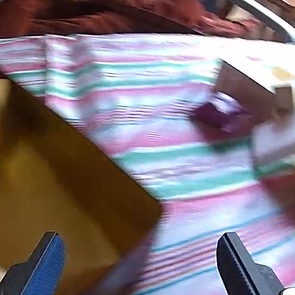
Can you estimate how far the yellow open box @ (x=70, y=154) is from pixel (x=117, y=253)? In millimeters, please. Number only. 96
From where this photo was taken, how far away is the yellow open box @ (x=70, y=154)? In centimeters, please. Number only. 25.2
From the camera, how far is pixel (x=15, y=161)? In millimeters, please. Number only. 261
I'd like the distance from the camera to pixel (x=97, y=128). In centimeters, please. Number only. 31.2
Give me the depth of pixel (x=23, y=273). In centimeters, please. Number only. 8.2
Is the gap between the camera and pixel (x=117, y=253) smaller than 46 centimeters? Yes
